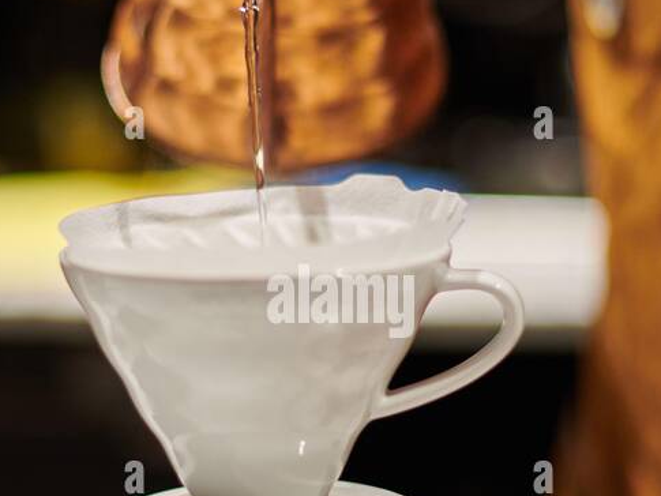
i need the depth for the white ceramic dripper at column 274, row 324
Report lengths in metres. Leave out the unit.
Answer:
0.817
